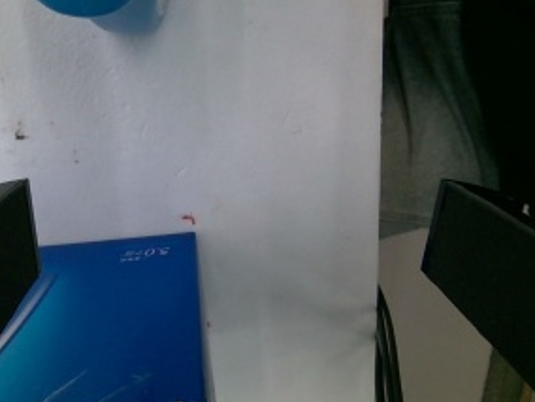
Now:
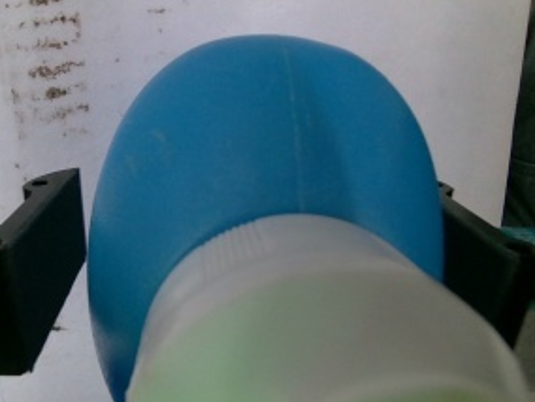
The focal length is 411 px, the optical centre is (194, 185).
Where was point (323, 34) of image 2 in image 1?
out of view
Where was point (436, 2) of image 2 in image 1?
out of view
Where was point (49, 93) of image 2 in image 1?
out of view
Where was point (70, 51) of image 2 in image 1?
out of view
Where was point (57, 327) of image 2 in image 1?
[21, 137]
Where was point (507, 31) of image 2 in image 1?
out of view
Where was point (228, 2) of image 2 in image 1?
out of view
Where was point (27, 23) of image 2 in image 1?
out of view
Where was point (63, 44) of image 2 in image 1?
out of view
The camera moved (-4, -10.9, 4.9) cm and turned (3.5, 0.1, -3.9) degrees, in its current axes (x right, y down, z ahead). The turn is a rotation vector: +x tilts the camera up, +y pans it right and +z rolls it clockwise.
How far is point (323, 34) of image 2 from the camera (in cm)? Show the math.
Same point in image 1: out of view, so can't triangulate
Estimated depth ≈ 20.4 cm
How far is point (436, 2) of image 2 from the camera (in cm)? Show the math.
Same point in image 1: out of view, so can't triangulate
Estimated depth ≈ 20.1 cm
